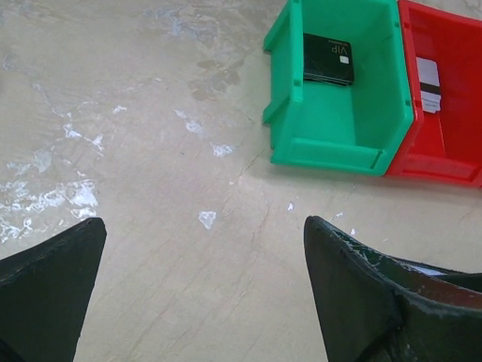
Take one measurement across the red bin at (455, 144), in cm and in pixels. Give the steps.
Actual size ≈ 18.2 cm
Edges: (449, 181), (460, 16)
Size in the image = √((460 − 449)² + (181 − 16)²) = 165 px
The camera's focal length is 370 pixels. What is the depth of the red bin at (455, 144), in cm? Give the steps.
Depth = focal length × actual size / size in the image = 370 × 18.2 / 165 = 40.8 cm
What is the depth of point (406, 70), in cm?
35.0
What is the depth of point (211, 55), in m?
0.392
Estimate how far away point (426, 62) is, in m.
0.451
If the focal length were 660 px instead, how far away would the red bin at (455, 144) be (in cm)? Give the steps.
Depth = focal length × actual size / size in the image = 660 × 18.2 / 165 = 72.8 cm
